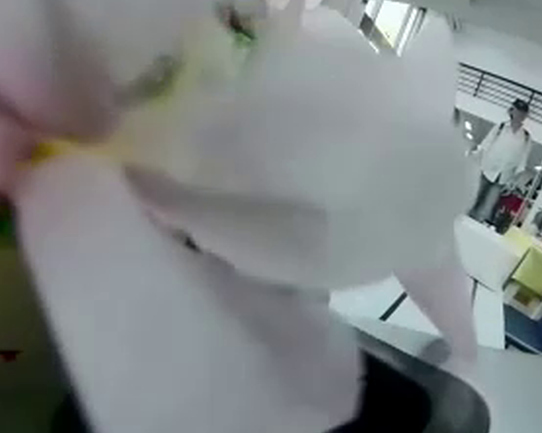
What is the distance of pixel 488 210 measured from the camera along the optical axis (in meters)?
2.768

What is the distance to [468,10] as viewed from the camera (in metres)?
2.306

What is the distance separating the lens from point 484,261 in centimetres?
44.0

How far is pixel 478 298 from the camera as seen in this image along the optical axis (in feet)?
1.204

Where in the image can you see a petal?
(149,320)

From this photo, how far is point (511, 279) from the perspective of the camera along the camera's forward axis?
1395mm

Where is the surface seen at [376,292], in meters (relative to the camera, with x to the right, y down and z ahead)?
(0.105, 0.078, 0.286)

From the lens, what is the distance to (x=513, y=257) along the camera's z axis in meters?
0.430

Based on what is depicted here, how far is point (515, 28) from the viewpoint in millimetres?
2089

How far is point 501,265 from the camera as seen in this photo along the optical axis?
0.430m
